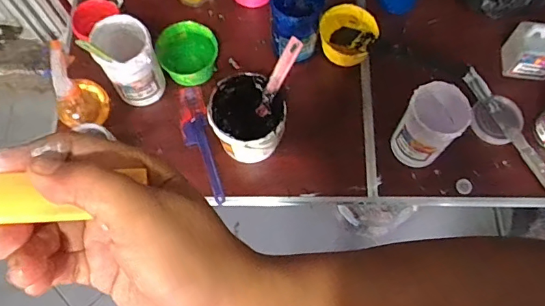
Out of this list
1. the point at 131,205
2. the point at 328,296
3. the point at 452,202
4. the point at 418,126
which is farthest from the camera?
the point at 452,202

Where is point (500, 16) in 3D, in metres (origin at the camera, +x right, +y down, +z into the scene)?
(0.450, -0.269, 0.919)

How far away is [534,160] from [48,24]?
1.41 m

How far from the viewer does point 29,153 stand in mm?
212

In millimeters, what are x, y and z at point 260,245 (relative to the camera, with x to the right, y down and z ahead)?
(-41, 307, 1555)

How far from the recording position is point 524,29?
34.89 inches

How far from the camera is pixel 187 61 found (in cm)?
94.8

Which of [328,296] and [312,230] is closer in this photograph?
[328,296]

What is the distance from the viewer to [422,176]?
0.86 m

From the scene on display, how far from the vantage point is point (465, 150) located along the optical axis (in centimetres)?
84.1

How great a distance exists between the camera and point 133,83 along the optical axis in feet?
2.74

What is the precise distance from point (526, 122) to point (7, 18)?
62.20 inches

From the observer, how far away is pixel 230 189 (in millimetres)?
889

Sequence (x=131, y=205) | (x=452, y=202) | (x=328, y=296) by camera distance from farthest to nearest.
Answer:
(x=452, y=202)
(x=328, y=296)
(x=131, y=205)

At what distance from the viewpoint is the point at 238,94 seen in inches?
32.42

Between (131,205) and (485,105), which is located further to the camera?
(485,105)

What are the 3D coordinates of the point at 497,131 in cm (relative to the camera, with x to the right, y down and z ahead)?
(42.4, -4.1, 86.9)

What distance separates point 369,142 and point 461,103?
0.628 feet

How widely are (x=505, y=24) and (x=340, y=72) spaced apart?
1.118 feet

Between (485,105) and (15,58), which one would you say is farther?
(15,58)

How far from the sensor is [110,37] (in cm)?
82.1

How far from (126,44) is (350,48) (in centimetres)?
41.6

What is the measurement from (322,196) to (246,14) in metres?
0.42
